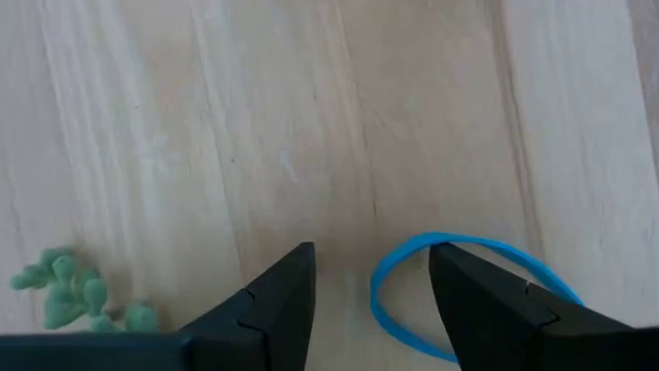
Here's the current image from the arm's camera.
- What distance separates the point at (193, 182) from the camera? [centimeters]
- About 11.8 centimeters from the camera.
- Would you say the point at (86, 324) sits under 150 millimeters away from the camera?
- yes
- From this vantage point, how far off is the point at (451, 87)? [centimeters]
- It's 11.9 centimeters away.
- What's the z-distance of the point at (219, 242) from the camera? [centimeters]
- 11.8 centimeters.
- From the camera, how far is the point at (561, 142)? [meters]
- Around 0.120 meters.
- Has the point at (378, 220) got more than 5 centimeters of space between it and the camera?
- yes
